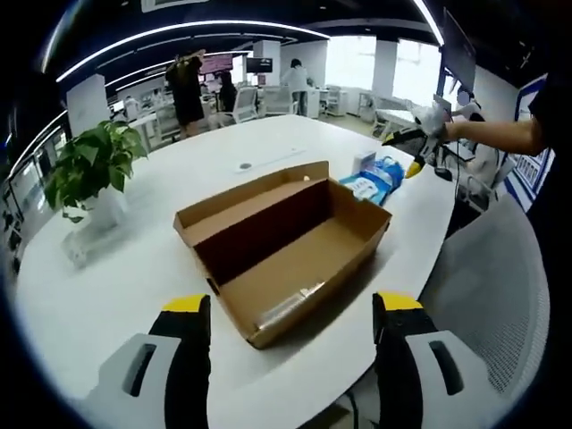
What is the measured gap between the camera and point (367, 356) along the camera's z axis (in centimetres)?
19.9

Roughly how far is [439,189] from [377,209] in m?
0.462

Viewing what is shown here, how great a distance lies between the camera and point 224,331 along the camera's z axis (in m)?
0.227

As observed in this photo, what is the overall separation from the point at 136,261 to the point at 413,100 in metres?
5.519

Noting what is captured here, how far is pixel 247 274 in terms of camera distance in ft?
1.000

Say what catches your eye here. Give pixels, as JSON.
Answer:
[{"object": "mesh chair", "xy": [496, 295]}, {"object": "white table", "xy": [125, 268]}, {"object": "potted plant", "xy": [85, 174]}]

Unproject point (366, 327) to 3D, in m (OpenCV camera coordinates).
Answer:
(0.113, 0.176, 0.235)

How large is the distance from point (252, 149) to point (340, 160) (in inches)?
13.62

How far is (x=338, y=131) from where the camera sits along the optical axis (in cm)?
93.9

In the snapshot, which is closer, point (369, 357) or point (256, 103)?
point (369, 357)

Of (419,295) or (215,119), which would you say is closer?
(419,295)

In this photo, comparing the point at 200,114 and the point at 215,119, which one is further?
the point at 215,119

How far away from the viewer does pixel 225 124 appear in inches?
95.79

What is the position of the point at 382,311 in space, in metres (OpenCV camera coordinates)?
(0.048, 0.053, 0.083)

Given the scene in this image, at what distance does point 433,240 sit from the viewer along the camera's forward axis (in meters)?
0.364

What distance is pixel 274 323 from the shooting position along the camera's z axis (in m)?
0.171

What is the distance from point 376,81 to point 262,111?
3.500 meters

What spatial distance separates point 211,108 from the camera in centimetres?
270.4
